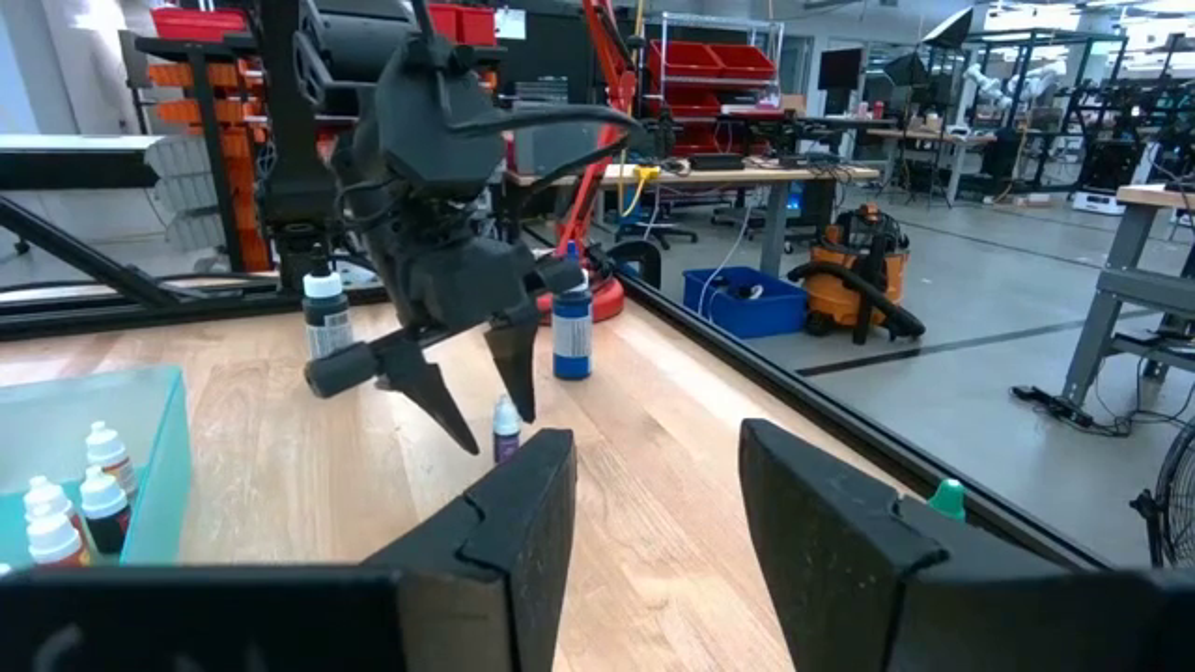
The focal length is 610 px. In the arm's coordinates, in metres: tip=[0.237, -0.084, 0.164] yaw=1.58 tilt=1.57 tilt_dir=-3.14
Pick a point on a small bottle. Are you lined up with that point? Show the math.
Small bottle: pixel (505, 428)
Where the gripper would land if lowered vertically: below the picture
Offset right in the picture ~ -0.069 m
Offset up in the picture ~ 0.251 m
Picture right, in the arm's axes = (cos(yaw), sin(yaw)) = (cos(1.58), sin(1.58)) = (-0.009, 1.000)
Picture up, in the arm's axes = (-sin(yaw), cos(yaw)) = (-1.000, -0.009)
Move = offset right * picture right + offset up * picture up = -0.069 * (-0.009, 1.000) + 0.251 * (-1.000, -0.009) = (-0.250, -0.071) m
Target = tip + move = (0.237, -0.084) + (-0.250, -0.071) = (-0.013, -0.155) m
Distance to move = sqrt((-0.250)**2 + (-0.071)**2) = 0.260 m
Lined up (within 0.02 m)? 0.260 >= 0.02, so no
